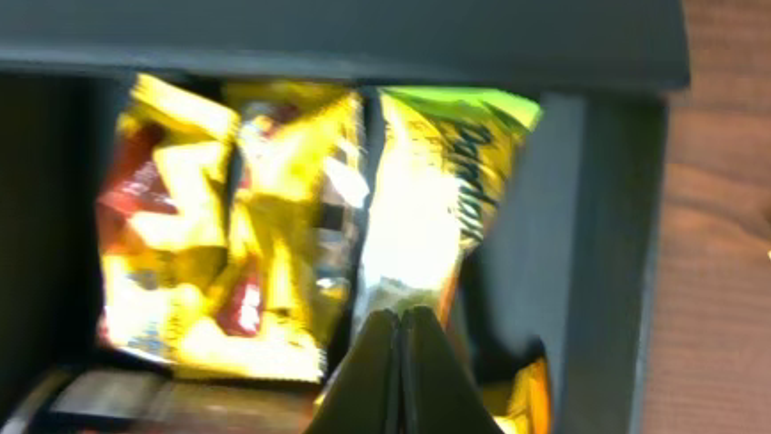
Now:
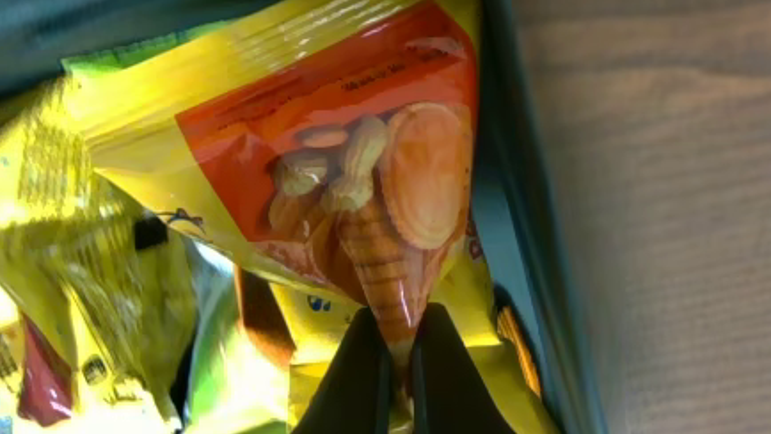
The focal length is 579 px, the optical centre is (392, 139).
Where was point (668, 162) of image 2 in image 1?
[695, 285]
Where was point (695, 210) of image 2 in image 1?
[704, 327]
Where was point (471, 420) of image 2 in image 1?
on the gripper
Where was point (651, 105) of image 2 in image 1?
[695, 240]
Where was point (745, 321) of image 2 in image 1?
[716, 423]
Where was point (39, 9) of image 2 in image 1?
[387, 74]
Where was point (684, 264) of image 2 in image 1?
[684, 365]
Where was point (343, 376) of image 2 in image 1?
on the gripper
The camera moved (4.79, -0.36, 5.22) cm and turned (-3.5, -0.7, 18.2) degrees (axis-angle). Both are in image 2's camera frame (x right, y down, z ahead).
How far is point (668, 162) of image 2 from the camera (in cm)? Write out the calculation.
Match in image 1: (695, 285)
Lens distortion: small
Corrected for the turn = (695, 285) rotated by (3.5, 0.7, -18.2) degrees = (726, 147)
Disparity in x = 726 - 668 = 58 px
Pixels from centre = 726 - 392 = 334 px
Depth = (focal length × move right - pixels from centre × move ahead) / disparity = (579 × 4.79 - 334 × 5.22) / 58 = (2773.41 - 1743.48) / 58 = 1029.93 / 58 = 17.8 cm
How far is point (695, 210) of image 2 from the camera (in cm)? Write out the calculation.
Match in image 1: (704, 327)
Lens distortion: small
Corrected for the turn = (704, 327) rotated by (3.5, 0.7, -18.2) degrees = (747, 184)
Disparity in x = 747 - 695 = 52 px
Pixels from centre = 747 - 392 = 355 px
Depth = (focal length × move right - pixels from centre × move ahead) / disparity = (579 × 4.79 - 355 × 5.22) / 52 = (2773.41 - 1853.1) / 52 = 920.31 / 52 = 17.7 cm
